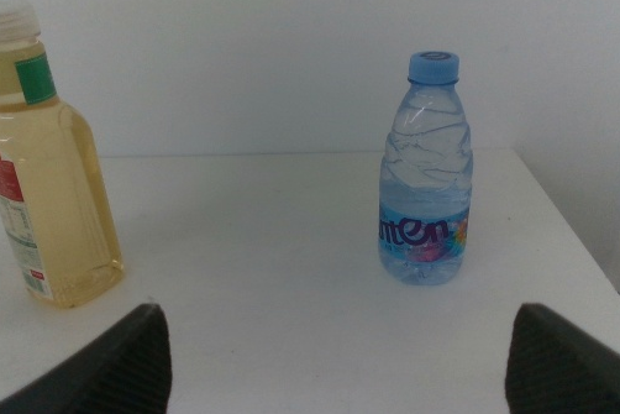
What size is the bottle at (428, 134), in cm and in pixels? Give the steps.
Real size ≈ 16.4 cm
Edge pixels: (418, 284), (434, 53)
Size in the image = √((434 − 418)² + (284 − 53)²) = 232 px
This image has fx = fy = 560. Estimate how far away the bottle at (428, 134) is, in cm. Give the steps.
Distance from the camera = focal length × real size / size in the image = 560 × 16.4 / 232 = 39.6 cm
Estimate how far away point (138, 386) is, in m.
0.10
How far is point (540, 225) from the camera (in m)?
0.49
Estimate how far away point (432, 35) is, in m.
0.57
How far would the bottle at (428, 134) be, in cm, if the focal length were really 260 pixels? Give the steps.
Distance from the camera = focal length × real size / size in the image = 260 × 16.4 / 232 = 18.4 cm
